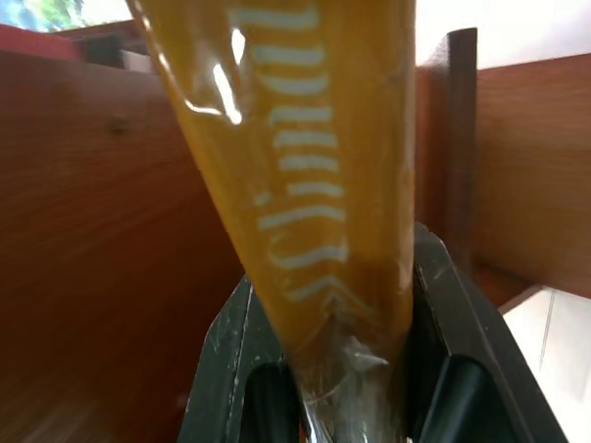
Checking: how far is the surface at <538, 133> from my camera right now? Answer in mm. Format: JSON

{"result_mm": 277}

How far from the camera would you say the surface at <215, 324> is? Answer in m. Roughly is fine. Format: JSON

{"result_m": 0.07}

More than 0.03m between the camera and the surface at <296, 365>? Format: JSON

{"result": true}

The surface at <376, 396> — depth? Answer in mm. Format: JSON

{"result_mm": 62}

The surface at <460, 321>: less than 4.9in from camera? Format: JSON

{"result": true}

